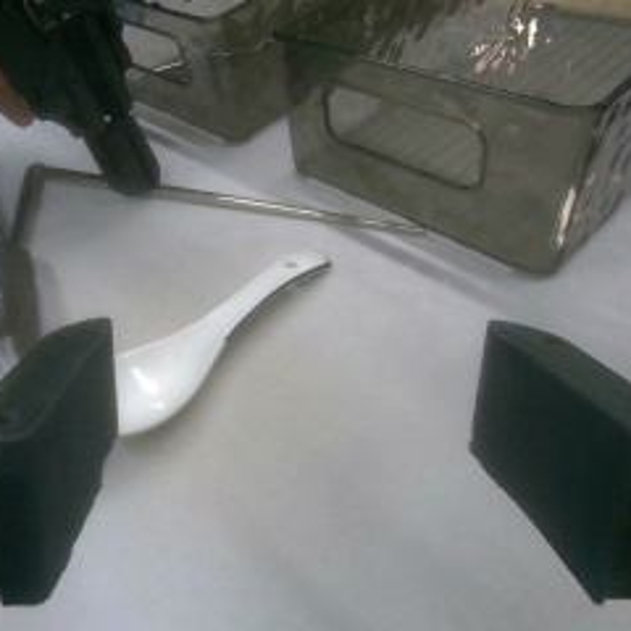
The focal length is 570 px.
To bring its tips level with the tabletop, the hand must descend 4 inches.
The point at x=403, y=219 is 0 inches above the tabletop.
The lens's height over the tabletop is 7 inches.
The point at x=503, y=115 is 3 inches above the tabletop.
